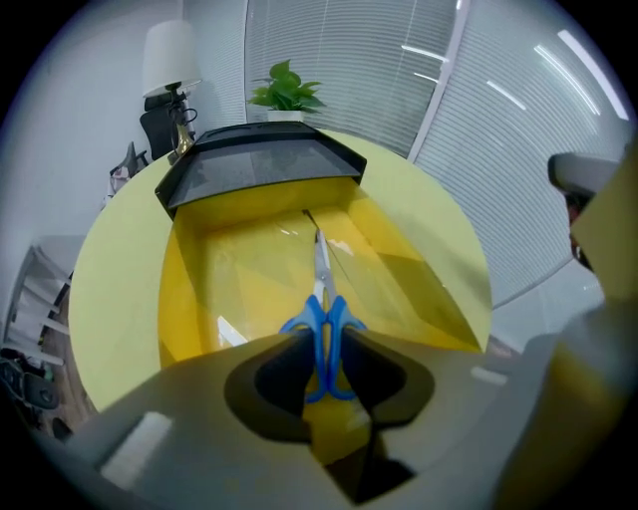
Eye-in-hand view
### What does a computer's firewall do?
Filters network traffic

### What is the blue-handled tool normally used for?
Cutting things like paper

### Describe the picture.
A gripper holds blue-handled scissors over an open yellow box on a round table, with a lamp and a leafy plant behind it.

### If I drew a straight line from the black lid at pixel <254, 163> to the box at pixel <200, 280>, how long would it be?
It's about 13.9 cm.

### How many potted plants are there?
There is one potted plant.

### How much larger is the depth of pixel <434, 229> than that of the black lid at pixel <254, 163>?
by 8.8 cm

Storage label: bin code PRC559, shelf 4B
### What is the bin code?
The bin code is PRC559.

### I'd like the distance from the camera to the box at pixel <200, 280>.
I'd estimate 12.1 cm.

